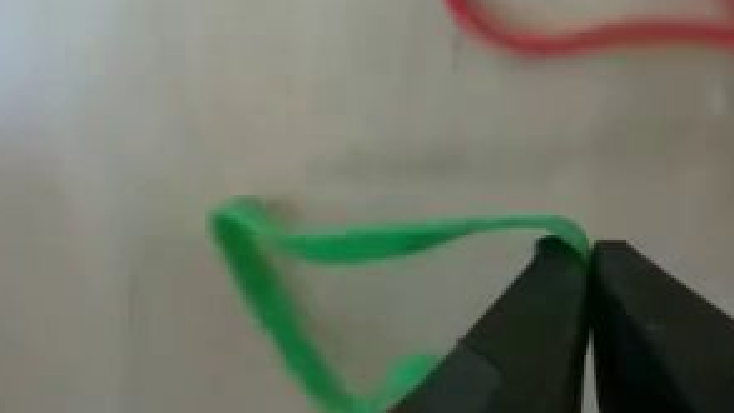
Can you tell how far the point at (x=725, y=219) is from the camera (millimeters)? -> 118mm.
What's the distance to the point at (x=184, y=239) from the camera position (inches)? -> 5.8in.
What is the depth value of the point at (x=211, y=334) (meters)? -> 0.155m.
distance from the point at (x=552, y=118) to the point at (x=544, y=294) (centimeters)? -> 4.1cm.
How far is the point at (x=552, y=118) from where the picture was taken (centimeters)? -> 12.0cm.
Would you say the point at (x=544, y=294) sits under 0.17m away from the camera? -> Yes.
